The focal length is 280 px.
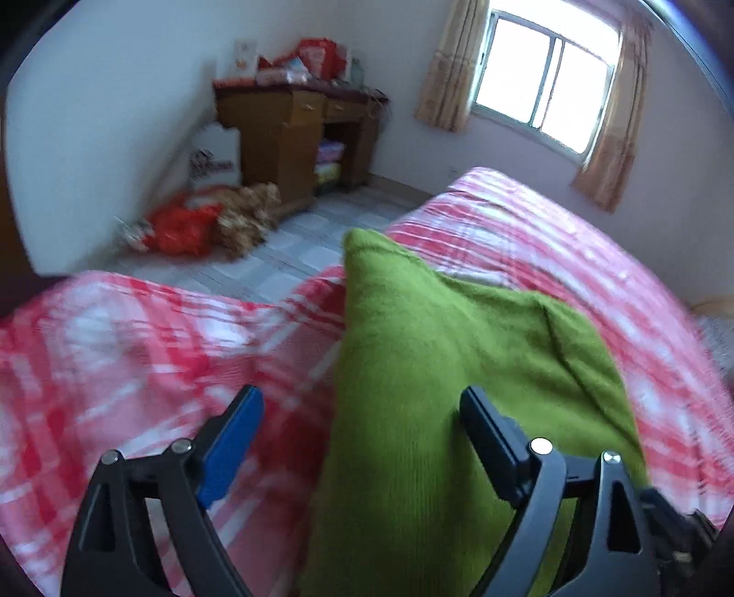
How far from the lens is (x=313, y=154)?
1.34 metres

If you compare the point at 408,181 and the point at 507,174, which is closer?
the point at 507,174

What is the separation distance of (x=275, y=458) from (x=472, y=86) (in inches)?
84.03

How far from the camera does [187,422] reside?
0.369ft

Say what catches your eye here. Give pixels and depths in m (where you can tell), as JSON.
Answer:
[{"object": "green knitted garment", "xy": [441, 368], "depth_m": 0.112}, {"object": "wooden desk", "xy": [298, 133], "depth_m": 1.157}, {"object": "curtained window", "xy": [546, 78]}]

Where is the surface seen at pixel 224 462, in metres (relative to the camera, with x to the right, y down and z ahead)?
(-0.041, 0.047, 0.072)

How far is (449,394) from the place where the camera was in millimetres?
104

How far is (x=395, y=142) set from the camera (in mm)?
1844

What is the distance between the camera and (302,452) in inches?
4.65

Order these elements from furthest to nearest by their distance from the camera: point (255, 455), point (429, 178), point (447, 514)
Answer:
point (429, 178), point (255, 455), point (447, 514)

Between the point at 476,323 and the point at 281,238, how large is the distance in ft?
4.19

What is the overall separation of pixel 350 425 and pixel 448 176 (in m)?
2.13

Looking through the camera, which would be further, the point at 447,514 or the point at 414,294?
the point at 414,294

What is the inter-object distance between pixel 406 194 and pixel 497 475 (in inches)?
86.96

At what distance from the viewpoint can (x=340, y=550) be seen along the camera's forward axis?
64 mm

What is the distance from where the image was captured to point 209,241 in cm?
112.5

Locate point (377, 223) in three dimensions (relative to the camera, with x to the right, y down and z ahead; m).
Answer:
(0.116, -0.522, 1.600)

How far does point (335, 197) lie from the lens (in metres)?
1.80
